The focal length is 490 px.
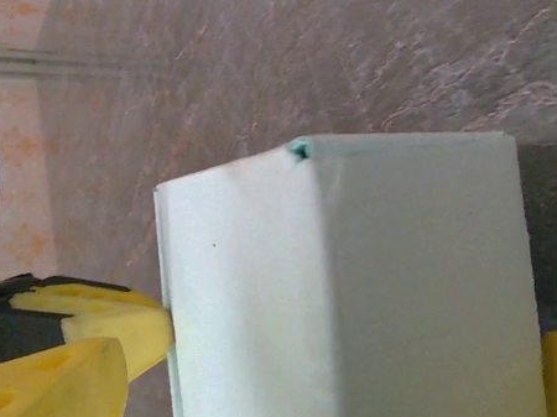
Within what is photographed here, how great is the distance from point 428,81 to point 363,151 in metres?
0.069

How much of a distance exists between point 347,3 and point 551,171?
0.085 meters

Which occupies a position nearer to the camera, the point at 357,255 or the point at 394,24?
the point at 357,255

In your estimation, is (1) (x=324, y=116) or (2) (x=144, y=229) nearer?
(1) (x=324, y=116)

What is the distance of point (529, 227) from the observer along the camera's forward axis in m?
0.108

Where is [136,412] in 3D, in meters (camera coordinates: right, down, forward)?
(-0.115, 0.167, 0.422)

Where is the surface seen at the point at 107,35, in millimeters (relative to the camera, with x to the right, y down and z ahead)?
(-136, -139, 391)

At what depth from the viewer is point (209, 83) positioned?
0.242m

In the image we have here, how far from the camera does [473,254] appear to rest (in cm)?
7.5

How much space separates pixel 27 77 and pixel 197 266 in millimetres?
705

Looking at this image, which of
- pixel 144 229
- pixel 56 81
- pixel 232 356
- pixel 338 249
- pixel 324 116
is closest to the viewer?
pixel 338 249

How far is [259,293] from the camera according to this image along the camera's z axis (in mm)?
97

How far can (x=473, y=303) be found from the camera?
0.245ft

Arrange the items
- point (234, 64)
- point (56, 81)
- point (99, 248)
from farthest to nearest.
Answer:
point (56, 81) > point (99, 248) > point (234, 64)

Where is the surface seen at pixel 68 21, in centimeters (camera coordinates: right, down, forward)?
(-21.5, -19.3, 50.6)

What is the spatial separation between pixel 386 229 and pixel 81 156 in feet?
1.630

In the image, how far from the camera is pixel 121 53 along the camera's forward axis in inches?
14.18

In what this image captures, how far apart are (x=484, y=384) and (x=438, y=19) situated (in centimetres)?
9.1

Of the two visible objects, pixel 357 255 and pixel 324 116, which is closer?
pixel 357 255

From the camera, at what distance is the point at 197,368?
0.555 feet

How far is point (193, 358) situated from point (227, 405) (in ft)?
0.140

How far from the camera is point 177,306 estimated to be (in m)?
0.195

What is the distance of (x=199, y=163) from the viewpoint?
10.28 inches
